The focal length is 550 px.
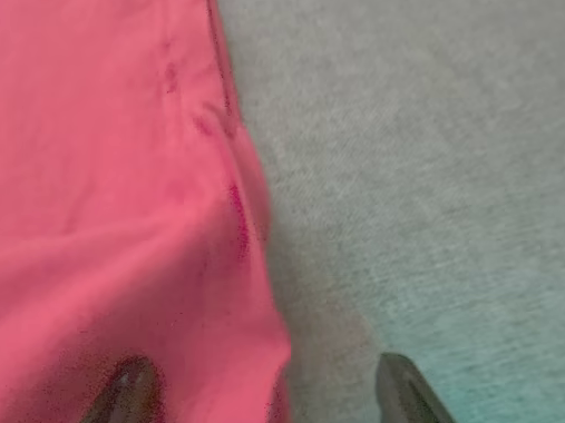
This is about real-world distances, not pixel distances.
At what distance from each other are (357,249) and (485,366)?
0.121 feet

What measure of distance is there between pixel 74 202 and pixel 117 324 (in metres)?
0.05

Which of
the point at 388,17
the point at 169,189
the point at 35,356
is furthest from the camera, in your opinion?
the point at 388,17

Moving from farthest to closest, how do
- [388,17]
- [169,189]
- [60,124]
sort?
[388,17]
[60,124]
[169,189]

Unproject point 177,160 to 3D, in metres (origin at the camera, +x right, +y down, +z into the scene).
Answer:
(-0.025, -0.012, 0.137)

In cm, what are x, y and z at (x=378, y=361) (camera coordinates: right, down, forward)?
(1.8, 2.8, 10.1)

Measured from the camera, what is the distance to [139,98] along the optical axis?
0.510ft

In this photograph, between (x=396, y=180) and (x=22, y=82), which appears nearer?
(x=396, y=180)

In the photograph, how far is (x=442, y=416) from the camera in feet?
0.28

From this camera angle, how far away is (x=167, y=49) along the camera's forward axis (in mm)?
166

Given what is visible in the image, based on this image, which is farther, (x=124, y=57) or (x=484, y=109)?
(x=124, y=57)

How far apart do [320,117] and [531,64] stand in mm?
57

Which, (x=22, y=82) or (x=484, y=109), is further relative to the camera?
(x=22, y=82)

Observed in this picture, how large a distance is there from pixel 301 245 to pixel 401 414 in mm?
50

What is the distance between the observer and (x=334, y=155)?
0.468ft

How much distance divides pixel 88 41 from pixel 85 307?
0.11 meters

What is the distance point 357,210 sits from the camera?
0.13 m

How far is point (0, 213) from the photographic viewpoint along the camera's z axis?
13.4 cm

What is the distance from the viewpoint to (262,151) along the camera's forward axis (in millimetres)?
145

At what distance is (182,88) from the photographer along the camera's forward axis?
0.15 metres

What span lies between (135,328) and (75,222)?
4.5 centimetres

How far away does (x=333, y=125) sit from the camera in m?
0.15

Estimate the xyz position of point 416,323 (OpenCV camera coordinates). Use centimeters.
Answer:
(2.8, 2.3, 11.3)
